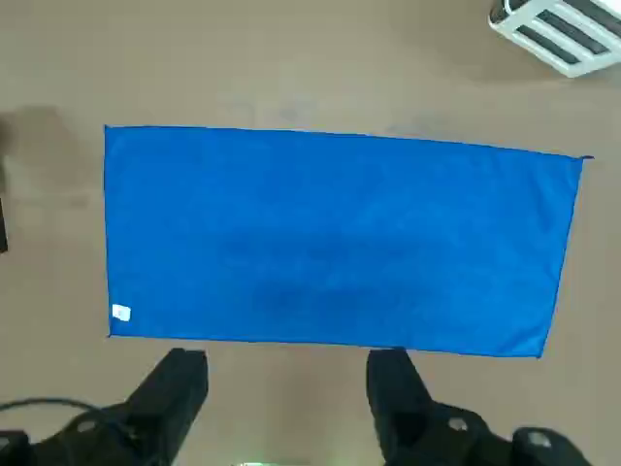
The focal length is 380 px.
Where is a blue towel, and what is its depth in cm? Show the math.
Position in the image: (289, 237)
Edge pixels: (105, 227), (564, 252)
Apparent size = sqrt((564 - 105)^2 + (252 - 227)^2) = 460 px
Real size: about 74.5 cm
Distance from the camera = focal length * real size / apparent size = 380 * 74.5 / 460 = 61.5 cm
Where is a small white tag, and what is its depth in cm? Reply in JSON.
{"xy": [121, 313], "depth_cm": 62.4}
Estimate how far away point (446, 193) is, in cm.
59.2
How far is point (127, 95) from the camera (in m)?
0.567
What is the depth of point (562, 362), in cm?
64.7
